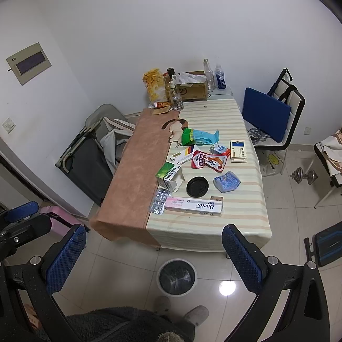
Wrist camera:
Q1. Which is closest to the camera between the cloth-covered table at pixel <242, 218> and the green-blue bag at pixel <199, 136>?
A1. cloth-covered table

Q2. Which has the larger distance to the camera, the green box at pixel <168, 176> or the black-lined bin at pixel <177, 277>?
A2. black-lined bin

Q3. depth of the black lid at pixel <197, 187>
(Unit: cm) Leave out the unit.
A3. 63.1

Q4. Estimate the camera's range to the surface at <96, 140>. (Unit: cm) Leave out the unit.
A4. 135.0

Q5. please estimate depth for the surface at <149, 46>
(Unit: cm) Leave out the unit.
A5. 97.0

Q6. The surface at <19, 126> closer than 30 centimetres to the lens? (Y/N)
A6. N

